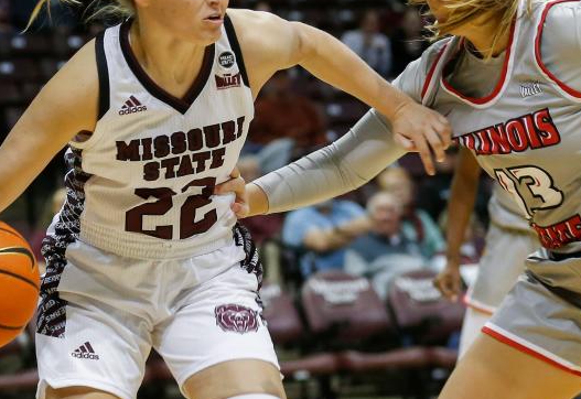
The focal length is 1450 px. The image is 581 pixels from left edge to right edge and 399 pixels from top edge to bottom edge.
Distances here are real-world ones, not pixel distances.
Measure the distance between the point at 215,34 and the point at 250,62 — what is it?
0.81 ft

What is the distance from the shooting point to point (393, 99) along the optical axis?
12.9 feet

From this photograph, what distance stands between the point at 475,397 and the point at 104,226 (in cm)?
109

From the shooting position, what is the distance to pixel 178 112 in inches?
147

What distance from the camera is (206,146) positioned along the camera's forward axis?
3797 millimetres

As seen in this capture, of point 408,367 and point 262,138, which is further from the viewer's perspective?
point 262,138

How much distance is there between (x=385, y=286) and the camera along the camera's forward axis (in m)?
9.69

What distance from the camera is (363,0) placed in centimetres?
1524

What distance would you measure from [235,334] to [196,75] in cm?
70

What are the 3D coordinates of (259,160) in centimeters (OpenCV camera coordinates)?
(-23, -29, 1059)

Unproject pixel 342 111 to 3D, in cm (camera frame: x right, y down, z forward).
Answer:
(45, -76, 1266)

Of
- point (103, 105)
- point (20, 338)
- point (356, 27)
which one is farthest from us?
point (356, 27)

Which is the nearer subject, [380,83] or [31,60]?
[380,83]

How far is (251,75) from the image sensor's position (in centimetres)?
391

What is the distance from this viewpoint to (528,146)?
372cm

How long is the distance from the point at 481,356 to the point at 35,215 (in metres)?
7.69

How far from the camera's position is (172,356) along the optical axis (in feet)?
12.7

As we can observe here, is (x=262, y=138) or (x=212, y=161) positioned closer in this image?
(x=212, y=161)

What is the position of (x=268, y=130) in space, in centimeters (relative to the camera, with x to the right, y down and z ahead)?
(-17, -54, 1144)

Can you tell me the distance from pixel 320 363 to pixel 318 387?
33.9 inches

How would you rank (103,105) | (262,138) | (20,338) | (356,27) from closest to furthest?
(103,105), (20,338), (262,138), (356,27)

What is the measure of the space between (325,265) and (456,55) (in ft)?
19.6

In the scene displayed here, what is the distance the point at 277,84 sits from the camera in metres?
11.9
